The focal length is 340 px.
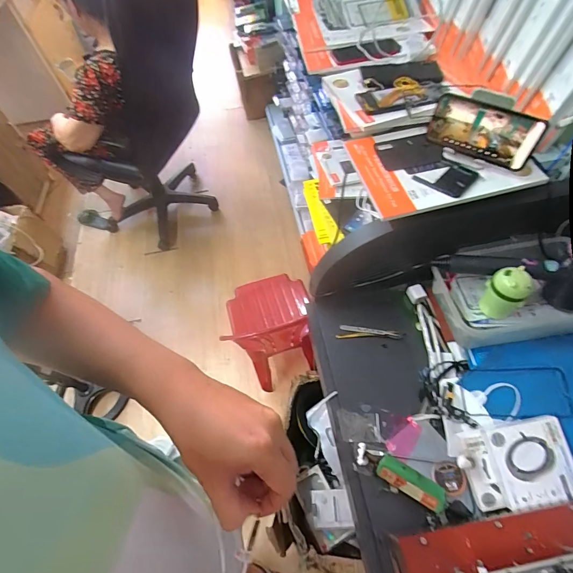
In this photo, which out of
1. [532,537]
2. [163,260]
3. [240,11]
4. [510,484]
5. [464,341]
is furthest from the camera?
[240,11]

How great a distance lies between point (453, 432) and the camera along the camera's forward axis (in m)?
0.543

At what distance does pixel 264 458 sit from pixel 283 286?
1017mm

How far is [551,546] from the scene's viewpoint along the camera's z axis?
0.426 m

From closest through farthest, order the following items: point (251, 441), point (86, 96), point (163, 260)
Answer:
point (251, 441) → point (86, 96) → point (163, 260)

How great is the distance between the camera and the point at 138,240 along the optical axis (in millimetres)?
1875

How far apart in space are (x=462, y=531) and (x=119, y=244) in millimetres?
1936

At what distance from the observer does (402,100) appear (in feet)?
2.014

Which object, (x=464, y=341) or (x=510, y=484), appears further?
(x=464, y=341)

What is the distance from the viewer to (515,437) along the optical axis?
0.496 meters

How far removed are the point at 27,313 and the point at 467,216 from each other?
1.989 ft

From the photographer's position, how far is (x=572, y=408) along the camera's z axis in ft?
1.680

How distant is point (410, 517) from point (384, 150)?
587mm

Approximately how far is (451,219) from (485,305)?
154 millimetres

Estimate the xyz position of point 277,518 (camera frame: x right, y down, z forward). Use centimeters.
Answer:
(-2.5, 65.6, 96.5)

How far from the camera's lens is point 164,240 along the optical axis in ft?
6.037

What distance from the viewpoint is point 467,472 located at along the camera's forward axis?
51.9cm

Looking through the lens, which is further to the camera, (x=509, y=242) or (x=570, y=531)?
(x=509, y=242)

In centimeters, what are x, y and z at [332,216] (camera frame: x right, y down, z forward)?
(14.7, -22.2, 109.2)

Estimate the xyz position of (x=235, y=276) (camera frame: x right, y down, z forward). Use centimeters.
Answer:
(-26.0, -5.4, 175.1)

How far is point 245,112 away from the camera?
7.225 feet

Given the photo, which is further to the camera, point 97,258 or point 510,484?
point 97,258

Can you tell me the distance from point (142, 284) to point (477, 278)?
5.114ft
